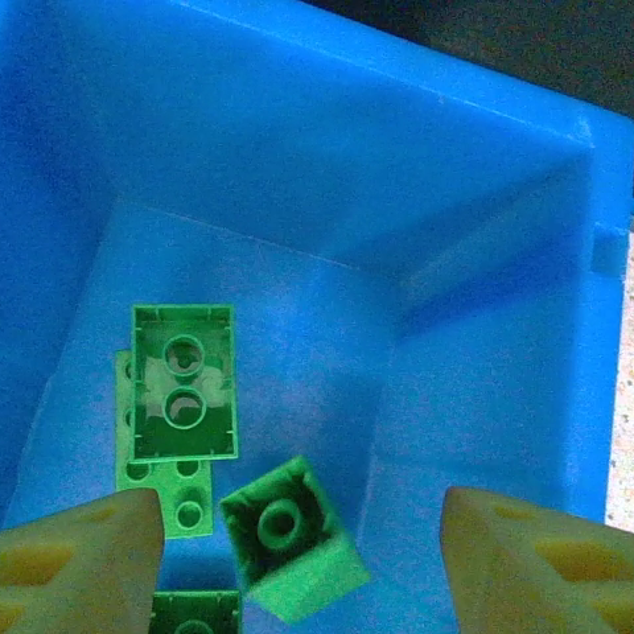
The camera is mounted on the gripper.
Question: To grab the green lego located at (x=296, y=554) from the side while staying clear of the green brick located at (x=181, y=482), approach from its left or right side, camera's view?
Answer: Right

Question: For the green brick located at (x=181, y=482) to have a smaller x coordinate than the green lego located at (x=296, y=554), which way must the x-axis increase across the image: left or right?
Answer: Right

